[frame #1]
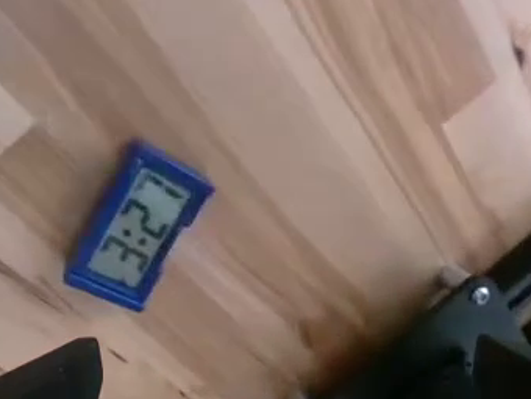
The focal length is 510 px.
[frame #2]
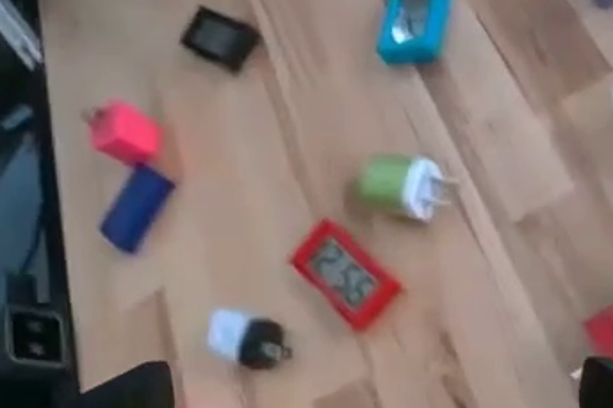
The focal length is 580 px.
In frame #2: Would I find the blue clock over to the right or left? right
